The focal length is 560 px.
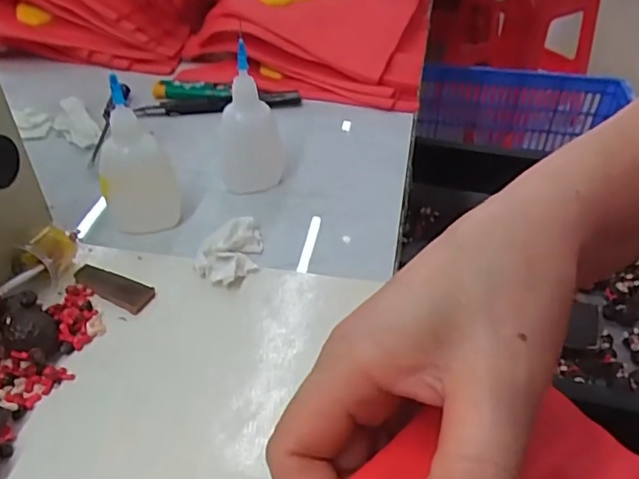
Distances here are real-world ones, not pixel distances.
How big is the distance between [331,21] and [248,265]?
0.329m

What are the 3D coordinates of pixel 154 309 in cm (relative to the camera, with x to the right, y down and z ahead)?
(-9.3, 3.9, 31.5)

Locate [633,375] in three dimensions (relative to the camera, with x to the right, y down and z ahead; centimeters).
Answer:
(34.8, 15.1, 62.3)

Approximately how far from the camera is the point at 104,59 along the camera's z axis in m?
0.549

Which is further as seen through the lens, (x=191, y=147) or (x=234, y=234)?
(x=191, y=147)

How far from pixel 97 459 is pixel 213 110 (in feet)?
1.015

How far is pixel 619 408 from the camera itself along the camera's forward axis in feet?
1.576

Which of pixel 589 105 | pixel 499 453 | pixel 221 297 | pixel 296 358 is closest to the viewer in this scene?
pixel 499 453

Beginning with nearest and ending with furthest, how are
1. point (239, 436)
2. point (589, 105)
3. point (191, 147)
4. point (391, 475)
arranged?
point (391, 475)
point (239, 436)
point (191, 147)
point (589, 105)

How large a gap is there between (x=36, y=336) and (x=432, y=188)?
2.072 ft

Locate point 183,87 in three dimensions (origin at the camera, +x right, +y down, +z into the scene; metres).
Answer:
(-0.121, -0.135, 0.498)

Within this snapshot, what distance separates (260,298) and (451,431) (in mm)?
181

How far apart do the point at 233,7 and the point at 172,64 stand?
8.1cm

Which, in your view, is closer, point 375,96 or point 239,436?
point 239,436

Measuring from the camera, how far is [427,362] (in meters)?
0.167

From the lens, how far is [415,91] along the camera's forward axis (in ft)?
1.652

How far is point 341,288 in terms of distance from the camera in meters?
0.329

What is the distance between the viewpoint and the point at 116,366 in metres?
0.288

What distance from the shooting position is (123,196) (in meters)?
0.353

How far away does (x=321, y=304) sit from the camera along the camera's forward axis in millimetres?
318

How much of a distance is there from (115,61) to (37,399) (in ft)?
1.236

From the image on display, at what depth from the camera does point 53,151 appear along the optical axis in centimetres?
44.7

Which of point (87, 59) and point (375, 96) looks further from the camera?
point (87, 59)
